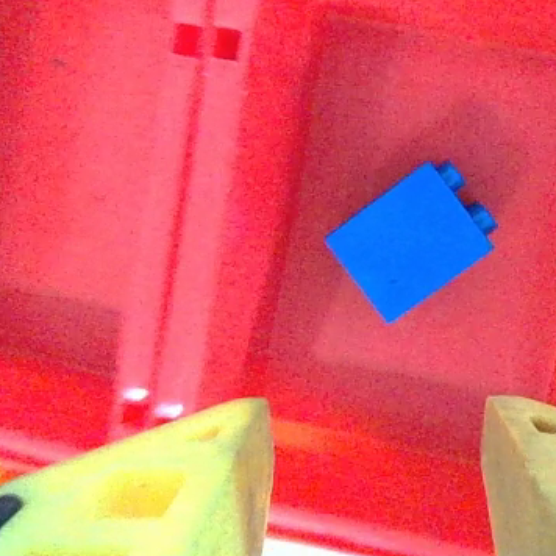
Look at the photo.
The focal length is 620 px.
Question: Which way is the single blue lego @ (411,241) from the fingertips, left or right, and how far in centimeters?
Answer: Right by 1.1 centimetres

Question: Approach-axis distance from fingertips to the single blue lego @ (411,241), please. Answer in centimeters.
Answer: 8.6 centimetres

